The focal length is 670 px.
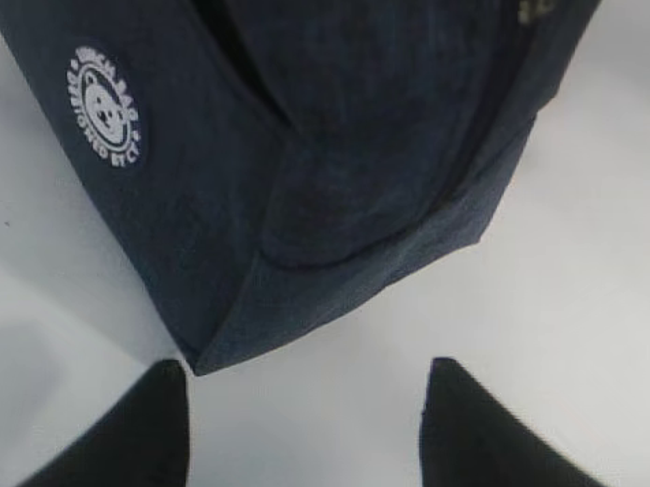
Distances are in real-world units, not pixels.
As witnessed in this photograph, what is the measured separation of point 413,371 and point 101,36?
167 millimetres

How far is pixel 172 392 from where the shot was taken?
10.3 centimetres

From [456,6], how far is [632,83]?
27.1 cm

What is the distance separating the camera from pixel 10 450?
0.219 meters

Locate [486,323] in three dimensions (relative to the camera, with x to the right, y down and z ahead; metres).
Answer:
(0.065, 0.032, 0.275)

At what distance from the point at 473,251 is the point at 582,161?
0.079 metres

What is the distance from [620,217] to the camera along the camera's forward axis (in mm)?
312

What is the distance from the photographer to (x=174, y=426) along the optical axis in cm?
10.5

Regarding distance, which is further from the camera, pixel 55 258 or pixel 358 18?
pixel 55 258

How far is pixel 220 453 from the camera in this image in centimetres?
23.3

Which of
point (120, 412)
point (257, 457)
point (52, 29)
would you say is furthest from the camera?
point (257, 457)

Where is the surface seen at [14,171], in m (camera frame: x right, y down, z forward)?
(-0.122, -0.028, 0.259)

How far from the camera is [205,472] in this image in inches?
9.02

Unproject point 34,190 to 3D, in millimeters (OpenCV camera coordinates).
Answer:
(-113, -21, 258)

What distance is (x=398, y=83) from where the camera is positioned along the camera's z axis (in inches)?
4.85

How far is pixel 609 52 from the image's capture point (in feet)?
1.165

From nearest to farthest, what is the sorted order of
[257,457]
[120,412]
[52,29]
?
[120,412], [52,29], [257,457]

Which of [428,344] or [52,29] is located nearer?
[52,29]

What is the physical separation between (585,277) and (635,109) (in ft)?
0.339

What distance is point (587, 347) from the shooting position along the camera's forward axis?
0.281m

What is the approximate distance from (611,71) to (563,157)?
2.58 inches

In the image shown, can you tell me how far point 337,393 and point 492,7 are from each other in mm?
164

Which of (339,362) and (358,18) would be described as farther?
(339,362)
